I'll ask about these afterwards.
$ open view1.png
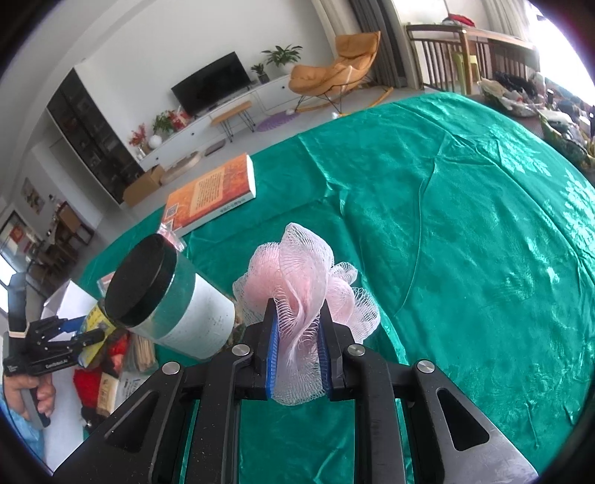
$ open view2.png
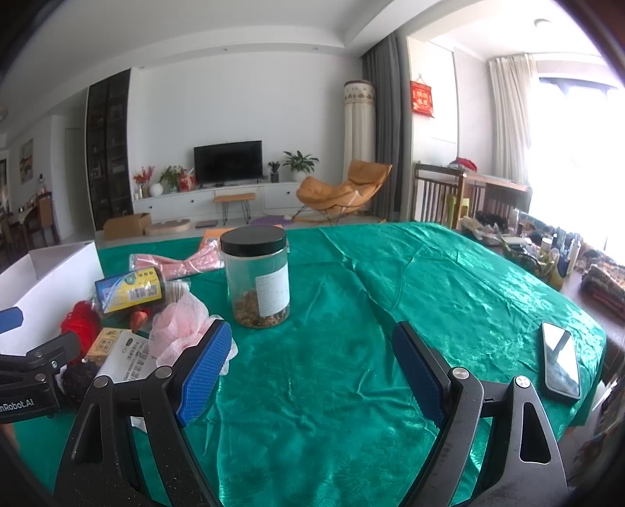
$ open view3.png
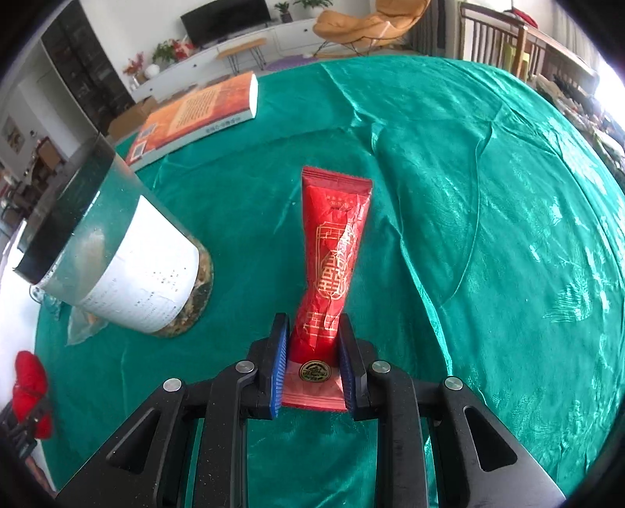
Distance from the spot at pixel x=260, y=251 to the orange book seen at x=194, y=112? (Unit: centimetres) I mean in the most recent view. They're about 24.7 centimetres apart.
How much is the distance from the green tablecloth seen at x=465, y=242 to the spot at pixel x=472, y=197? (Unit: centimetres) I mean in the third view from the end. It comes to 7.0 centimetres.
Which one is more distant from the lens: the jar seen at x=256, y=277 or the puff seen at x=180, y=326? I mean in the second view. My answer is the jar.
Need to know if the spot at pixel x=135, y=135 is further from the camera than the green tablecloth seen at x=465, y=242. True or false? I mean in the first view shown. true
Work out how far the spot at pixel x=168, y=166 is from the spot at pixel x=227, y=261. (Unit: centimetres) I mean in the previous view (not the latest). They're about 307.0 centimetres apart.
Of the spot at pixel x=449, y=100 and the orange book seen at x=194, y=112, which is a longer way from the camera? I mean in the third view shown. The orange book seen at x=194, y=112, by depth.
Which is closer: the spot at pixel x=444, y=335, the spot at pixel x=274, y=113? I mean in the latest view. The spot at pixel x=444, y=335 is nearer.
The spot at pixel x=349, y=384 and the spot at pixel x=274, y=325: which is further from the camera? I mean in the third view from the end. The spot at pixel x=274, y=325 sits farther back.
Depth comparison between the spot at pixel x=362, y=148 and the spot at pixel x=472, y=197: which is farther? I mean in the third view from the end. The spot at pixel x=362, y=148 is more distant.
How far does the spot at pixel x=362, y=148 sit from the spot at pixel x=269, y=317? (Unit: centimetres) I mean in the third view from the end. Looks like 33.0 centimetres.
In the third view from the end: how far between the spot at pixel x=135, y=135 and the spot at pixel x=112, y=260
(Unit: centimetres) Close to 278.8 centimetres.
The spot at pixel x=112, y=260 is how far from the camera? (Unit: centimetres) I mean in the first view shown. The depth is 47.4 centimetres.
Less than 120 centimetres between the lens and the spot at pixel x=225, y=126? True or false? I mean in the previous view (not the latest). false
